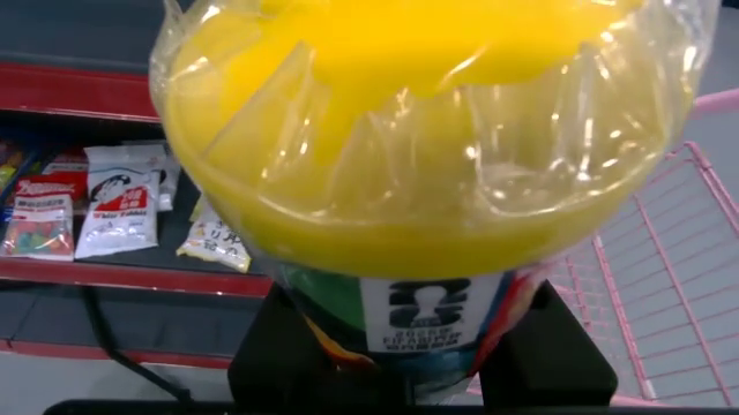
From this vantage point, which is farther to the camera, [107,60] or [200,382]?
[200,382]

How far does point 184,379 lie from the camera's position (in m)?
0.993

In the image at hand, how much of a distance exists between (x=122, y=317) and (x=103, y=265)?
1.391 feet

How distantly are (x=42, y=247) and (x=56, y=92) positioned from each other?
46.9 centimetres

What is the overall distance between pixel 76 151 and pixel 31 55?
542 millimetres

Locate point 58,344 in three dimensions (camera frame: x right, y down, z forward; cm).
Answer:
(-77.9, 34.4, 96.0)

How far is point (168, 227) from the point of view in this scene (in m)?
0.706

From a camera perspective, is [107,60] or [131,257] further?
[131,257]

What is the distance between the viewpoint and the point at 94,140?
0.808 m

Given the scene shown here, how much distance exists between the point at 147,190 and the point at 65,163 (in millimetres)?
216

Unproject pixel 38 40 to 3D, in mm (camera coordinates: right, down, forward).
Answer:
(-294, -150, 341)

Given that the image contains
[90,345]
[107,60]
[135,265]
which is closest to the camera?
[107,60]

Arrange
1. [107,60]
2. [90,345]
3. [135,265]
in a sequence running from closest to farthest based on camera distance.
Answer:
1. [107,60]
2. [135,265]
3. [90,345]

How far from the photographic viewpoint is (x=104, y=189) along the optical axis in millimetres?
691

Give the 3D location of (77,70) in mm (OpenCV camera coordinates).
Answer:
(-249, -119, 327)

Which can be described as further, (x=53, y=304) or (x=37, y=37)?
(x=53, y=304)

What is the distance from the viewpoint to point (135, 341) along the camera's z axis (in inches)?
38.32

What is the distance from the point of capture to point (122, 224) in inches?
26.57

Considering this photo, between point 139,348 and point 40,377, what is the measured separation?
0.832 feet

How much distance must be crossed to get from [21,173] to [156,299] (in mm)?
442

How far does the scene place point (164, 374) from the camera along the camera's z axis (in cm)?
99.1

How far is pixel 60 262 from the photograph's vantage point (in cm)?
66.0

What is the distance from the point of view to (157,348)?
96.9cm
